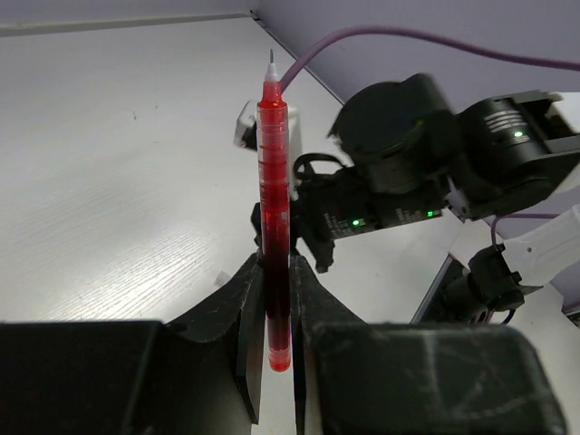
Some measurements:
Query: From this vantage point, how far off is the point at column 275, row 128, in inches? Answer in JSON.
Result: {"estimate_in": 4.0}
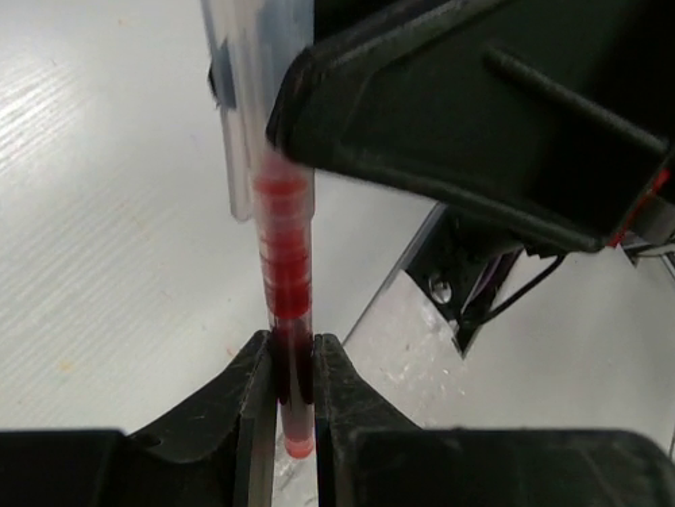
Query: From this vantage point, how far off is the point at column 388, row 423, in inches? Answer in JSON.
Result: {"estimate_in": 3.2}
